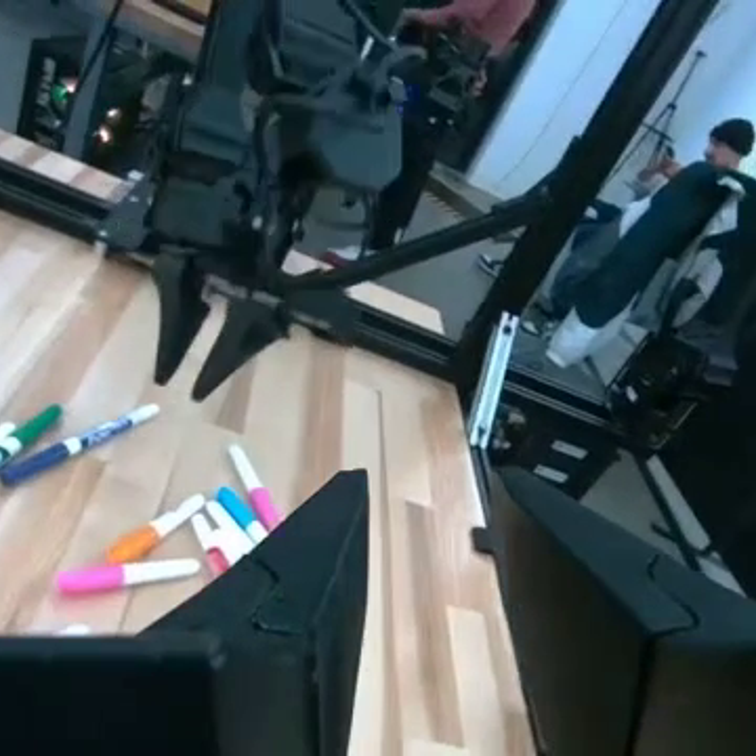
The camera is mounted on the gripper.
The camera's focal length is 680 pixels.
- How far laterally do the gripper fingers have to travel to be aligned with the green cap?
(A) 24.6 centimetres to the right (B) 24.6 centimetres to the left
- (B) 24.6 centimetres to the left
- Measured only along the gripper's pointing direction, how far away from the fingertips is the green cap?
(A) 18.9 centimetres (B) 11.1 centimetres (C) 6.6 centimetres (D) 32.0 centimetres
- (D) 32.0 centimetres
